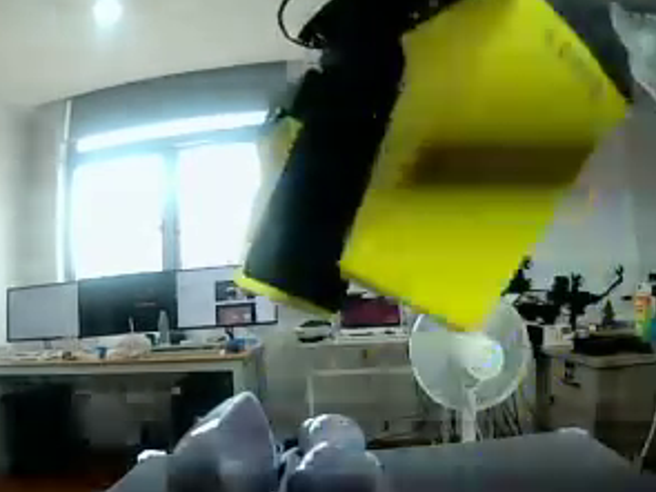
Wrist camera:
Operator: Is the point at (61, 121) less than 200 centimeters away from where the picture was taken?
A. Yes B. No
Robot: B. No
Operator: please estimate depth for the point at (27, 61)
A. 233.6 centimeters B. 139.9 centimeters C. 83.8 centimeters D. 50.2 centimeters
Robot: A. 233.6 centimeters
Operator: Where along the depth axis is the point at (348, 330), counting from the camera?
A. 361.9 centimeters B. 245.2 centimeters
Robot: B. 245.2 centimeters
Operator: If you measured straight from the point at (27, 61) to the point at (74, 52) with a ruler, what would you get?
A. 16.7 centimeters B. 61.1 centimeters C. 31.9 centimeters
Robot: C. 31.9 centimeters
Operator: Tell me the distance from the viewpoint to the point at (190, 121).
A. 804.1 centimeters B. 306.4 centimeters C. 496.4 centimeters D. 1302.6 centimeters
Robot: B. 306.4 centimeters
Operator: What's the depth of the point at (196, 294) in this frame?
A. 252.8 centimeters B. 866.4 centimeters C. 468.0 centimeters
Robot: A. 252.8 centimeters
